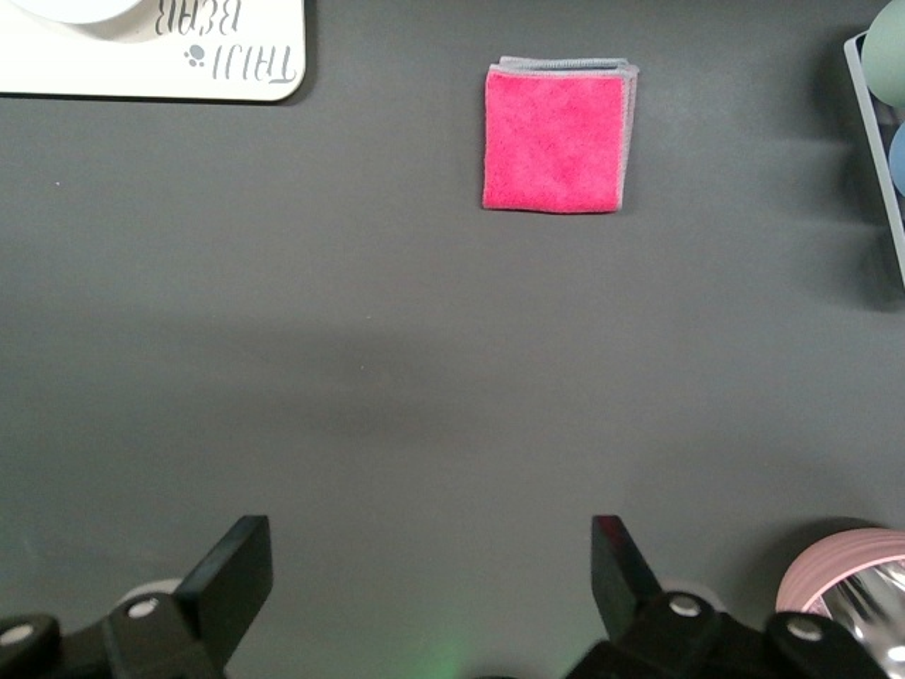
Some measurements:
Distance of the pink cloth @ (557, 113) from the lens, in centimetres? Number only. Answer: 45.8
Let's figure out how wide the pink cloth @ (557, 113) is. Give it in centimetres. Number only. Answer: 12.1
